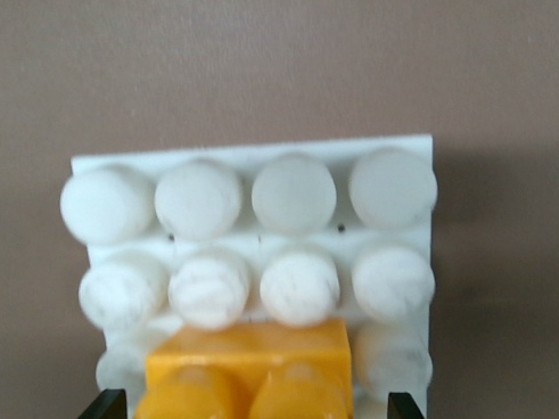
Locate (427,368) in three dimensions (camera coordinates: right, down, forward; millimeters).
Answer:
(53, 57, 153)

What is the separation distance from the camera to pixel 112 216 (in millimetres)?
146

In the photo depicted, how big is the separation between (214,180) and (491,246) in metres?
0.106

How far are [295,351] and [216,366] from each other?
0.081ft

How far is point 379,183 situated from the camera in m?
0.141

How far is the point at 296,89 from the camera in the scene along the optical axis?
0.156 meters

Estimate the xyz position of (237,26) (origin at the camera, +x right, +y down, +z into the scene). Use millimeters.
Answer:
(-14, -61, 152)

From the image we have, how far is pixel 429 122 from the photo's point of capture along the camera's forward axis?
0.155 meters

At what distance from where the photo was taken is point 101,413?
12.9 centimetres

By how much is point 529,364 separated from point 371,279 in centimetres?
8.5

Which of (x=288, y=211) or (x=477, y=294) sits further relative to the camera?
(x=477, y=294)

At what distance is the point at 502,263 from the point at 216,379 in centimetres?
11.4

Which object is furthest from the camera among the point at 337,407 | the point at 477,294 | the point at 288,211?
the point at 477,294

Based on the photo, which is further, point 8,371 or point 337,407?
point 8,371

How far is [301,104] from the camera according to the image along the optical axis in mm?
157

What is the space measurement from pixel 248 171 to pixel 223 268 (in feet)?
0.115

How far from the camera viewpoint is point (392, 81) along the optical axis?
0.153m

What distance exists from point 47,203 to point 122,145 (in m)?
0.039

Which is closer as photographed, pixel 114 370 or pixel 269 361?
pixel 269 361

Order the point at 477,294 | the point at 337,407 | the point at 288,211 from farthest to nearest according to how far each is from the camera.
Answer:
the point at 477,294 > the point at 288,211 > the point at 337,407

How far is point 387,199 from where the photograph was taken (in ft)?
0.465

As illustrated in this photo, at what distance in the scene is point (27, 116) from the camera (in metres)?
0.163

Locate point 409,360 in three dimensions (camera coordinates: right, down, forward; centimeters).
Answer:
(4.6, 5.3, 15.1)
